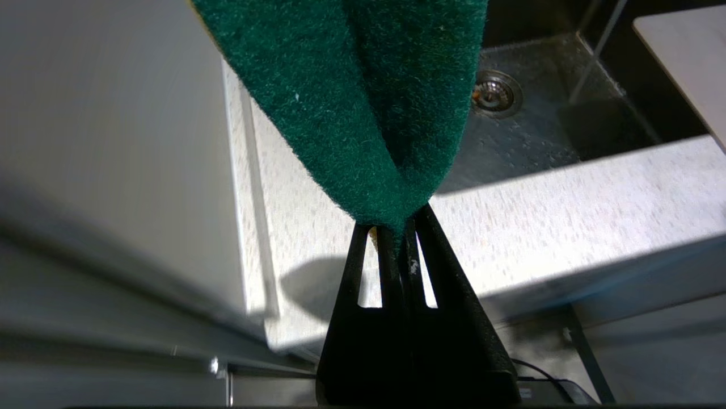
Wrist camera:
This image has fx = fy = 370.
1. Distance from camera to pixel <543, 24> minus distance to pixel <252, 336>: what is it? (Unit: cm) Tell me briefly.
I'd say 41.9 cm.
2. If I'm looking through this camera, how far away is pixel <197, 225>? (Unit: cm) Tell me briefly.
Roughly 23.1 cm from the viewpoint.
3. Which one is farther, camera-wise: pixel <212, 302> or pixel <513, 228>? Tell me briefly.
Pixel <513, 228> is further.
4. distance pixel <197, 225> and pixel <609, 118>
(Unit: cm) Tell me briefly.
Around 74.3 cm.
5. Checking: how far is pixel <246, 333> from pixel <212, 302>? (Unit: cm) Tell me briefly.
It's about 9.3 cm.
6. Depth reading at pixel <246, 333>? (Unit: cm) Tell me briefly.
The depth is 31.2 cm.
